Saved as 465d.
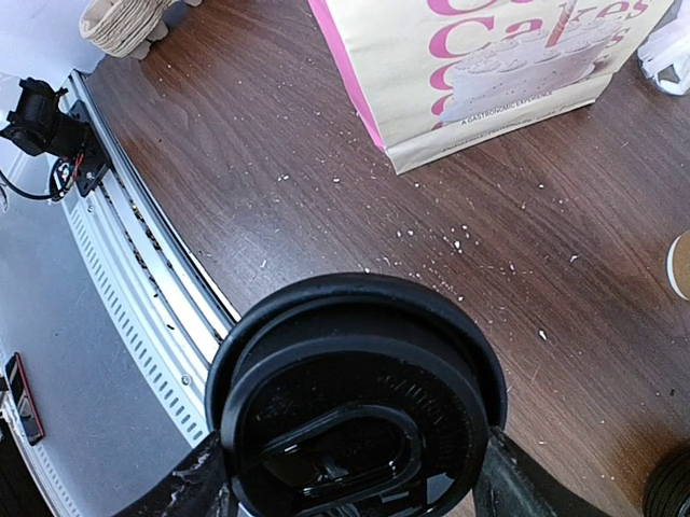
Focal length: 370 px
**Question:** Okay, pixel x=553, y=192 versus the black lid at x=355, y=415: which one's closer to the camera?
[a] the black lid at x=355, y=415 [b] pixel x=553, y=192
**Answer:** [a]

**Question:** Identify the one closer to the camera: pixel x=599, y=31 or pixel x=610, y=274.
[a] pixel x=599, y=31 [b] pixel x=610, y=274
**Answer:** [a]

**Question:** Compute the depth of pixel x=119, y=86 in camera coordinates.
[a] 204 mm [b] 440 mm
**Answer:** [b]

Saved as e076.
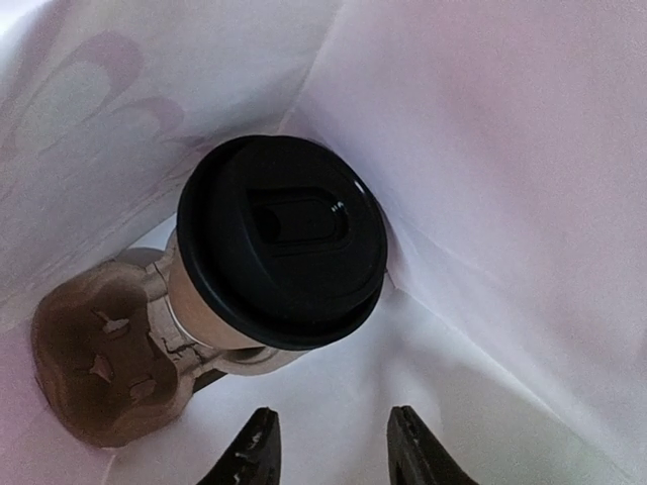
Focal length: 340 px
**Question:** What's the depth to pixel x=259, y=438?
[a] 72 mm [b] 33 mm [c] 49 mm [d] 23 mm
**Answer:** [a]

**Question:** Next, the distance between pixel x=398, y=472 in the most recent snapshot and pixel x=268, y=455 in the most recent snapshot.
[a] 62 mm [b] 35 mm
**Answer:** [b]

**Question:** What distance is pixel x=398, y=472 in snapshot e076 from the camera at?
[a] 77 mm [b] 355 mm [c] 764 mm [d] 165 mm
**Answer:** [a]

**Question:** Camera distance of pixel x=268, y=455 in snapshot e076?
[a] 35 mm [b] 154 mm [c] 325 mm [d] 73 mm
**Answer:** [d]

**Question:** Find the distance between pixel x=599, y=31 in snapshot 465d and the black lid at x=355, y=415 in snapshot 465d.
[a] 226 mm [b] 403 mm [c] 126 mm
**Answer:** [a]

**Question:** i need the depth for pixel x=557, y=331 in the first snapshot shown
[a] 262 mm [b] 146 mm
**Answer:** [a]

